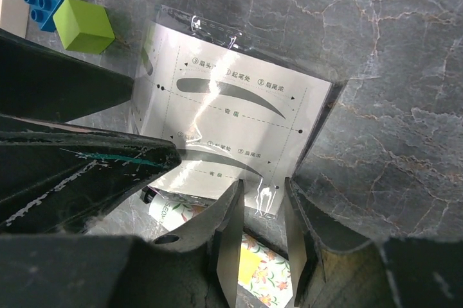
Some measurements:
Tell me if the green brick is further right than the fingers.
no
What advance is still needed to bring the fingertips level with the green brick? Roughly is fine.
0.10 meters
